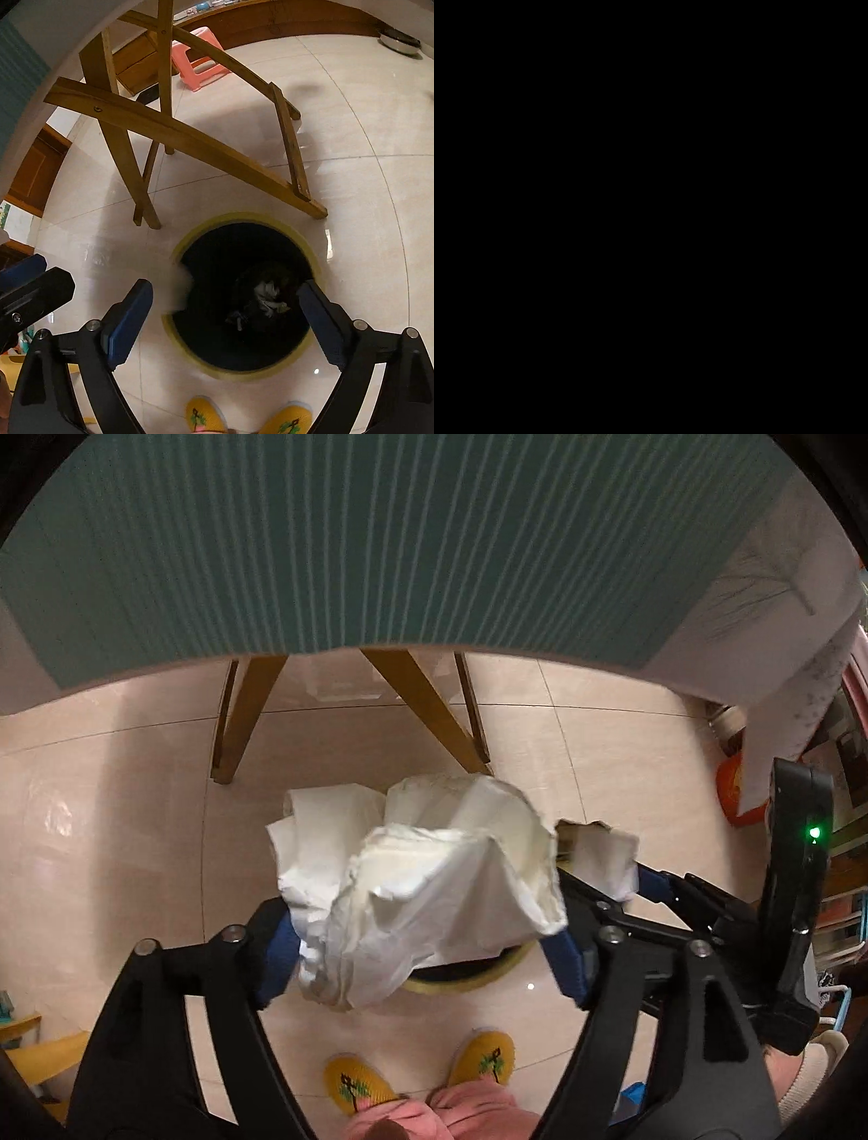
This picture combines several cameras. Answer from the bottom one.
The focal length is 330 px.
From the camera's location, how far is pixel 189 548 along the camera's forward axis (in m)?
0.05

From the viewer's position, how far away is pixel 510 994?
0.54 metres

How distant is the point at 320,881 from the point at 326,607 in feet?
0.25

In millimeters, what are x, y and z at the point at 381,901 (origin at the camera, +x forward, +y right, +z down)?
(81, -11, 32)

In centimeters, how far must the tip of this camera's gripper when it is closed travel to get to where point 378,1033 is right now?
57.0

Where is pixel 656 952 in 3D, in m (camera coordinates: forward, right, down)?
(0.066, 0.064, 0.049)

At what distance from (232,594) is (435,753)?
0.64 meters

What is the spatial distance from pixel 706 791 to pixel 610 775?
18.66 inches

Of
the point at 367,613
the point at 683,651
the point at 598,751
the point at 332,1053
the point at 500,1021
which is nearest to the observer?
the point at 367,613

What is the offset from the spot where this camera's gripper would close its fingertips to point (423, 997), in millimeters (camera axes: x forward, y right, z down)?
(389, -2, 376)

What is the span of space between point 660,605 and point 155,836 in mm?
813

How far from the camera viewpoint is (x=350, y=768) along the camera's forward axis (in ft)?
2.16

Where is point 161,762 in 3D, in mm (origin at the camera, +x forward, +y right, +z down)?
(585, -594, -31)

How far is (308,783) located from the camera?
63.1 centimetres

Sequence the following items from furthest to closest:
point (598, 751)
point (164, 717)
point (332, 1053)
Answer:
1. point (598, 751)
2. point (164, 717)
3. point (332, 1053)

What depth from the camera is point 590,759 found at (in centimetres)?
76.3

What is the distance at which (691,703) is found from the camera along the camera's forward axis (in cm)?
97.0

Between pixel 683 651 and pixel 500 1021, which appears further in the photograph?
pixel 500 1021

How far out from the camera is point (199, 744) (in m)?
0.62

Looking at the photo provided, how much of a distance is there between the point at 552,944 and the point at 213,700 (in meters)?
0.82

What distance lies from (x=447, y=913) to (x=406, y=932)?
0.01m

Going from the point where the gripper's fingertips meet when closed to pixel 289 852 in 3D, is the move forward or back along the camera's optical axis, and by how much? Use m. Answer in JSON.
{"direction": "back", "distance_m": 0.034}

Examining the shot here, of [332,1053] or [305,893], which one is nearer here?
[305,893]

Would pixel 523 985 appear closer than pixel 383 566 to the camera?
No

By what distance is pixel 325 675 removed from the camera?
0.72m

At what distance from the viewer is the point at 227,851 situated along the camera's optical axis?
0.56 meters

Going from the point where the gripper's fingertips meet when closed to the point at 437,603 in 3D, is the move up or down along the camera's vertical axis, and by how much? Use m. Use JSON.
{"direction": "up", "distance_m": 0.082}
